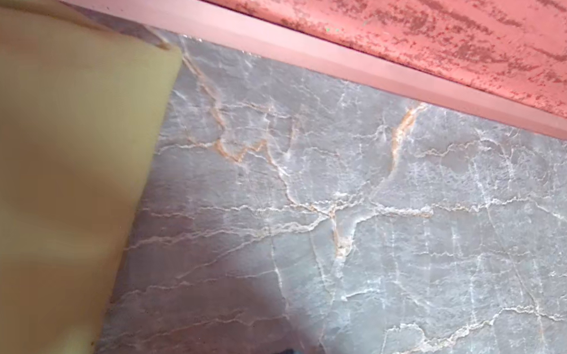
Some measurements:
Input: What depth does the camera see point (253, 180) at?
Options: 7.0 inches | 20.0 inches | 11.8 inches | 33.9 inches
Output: 7.0 inches
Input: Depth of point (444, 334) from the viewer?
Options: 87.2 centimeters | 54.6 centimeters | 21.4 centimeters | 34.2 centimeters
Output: 21.4 centimeters
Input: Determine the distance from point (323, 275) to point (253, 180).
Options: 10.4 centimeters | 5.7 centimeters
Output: 5.7 centimeters
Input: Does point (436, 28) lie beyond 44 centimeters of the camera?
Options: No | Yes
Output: No
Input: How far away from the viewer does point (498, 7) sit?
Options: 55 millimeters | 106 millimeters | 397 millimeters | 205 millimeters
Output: 205 millimeters
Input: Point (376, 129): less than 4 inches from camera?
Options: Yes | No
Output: No
